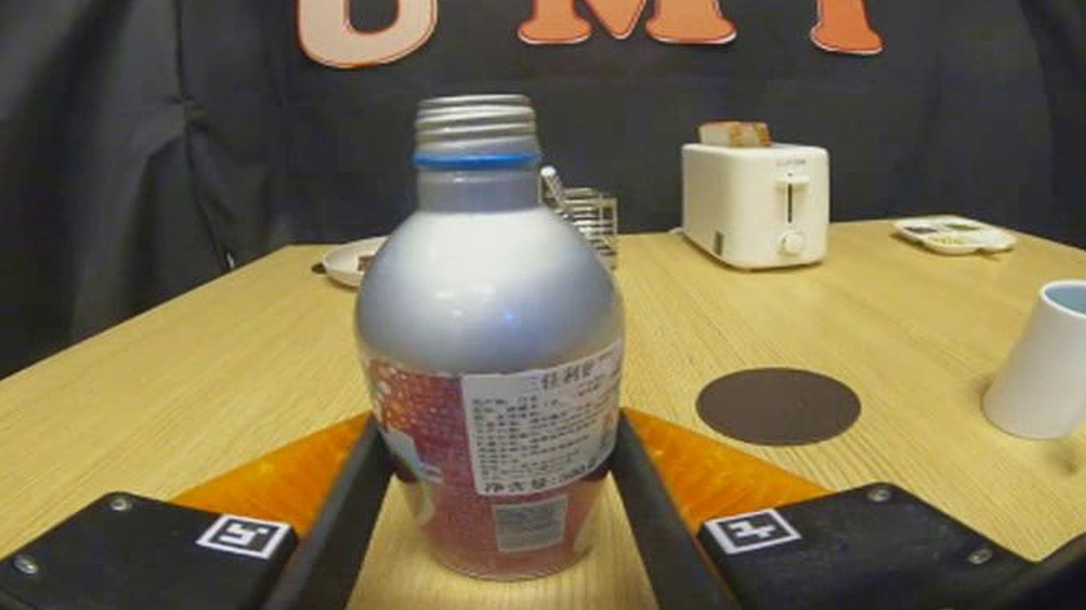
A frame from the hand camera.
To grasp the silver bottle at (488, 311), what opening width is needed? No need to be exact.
6 cm.
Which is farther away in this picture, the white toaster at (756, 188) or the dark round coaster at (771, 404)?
The white toaster.
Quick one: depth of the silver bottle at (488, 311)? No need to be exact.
11 cm.
